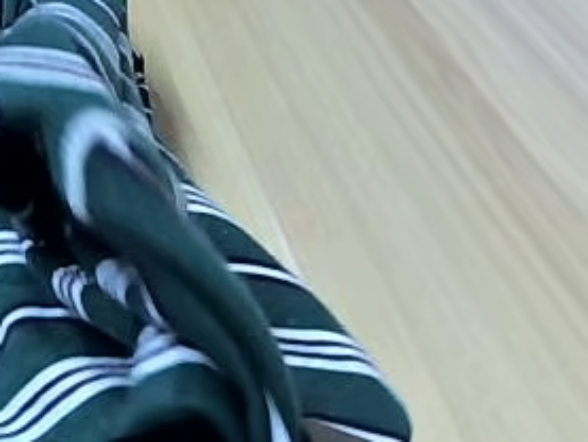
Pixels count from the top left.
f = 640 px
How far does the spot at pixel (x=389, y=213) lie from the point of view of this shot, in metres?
0.245 metres
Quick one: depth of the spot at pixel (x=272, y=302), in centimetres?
14.0 centimetres
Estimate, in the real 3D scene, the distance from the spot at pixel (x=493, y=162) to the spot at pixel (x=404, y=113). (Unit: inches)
1.7 inches
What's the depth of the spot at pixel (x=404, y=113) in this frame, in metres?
0.298 metres
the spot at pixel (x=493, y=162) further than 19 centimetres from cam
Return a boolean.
true
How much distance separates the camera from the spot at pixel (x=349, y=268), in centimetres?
21.7 centimetres
